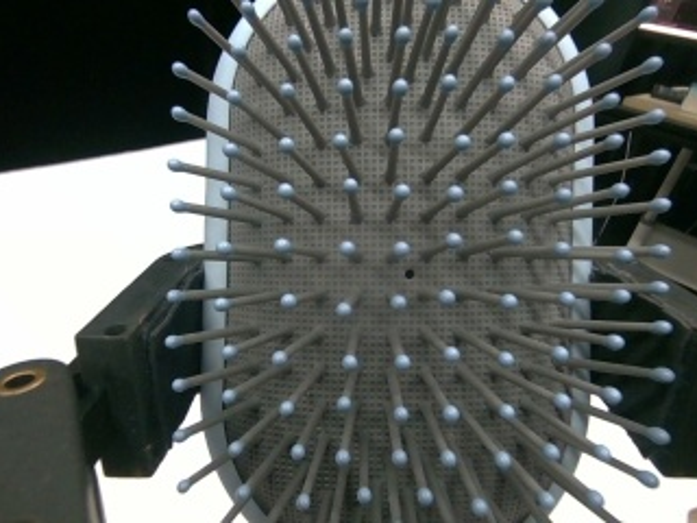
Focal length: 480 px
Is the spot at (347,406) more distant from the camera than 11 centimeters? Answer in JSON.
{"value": false}
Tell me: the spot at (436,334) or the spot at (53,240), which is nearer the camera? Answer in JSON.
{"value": "spot at (436,334)"}
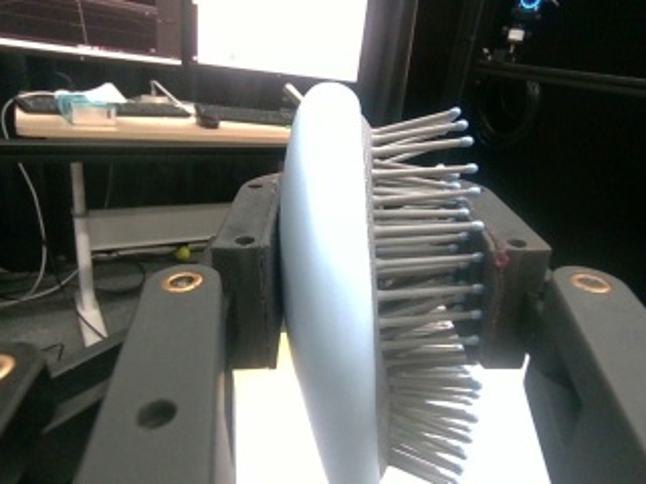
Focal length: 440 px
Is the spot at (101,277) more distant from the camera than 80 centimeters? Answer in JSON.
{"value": true}
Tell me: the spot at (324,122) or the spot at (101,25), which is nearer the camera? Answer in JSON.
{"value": "spot at (324,122)"}
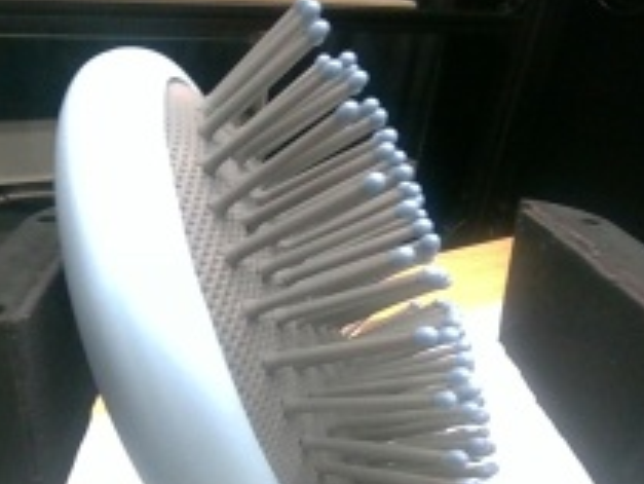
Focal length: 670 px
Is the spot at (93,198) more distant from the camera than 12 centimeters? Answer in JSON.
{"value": false}
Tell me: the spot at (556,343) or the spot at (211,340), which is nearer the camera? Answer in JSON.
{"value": "spot at (211,340)"}
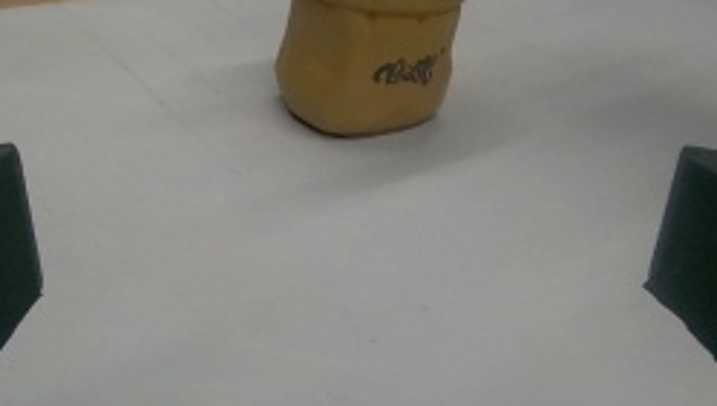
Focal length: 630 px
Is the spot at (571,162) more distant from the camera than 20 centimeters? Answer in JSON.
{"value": true}
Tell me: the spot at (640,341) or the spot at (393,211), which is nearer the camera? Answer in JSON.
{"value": "spot at (640,341)"}
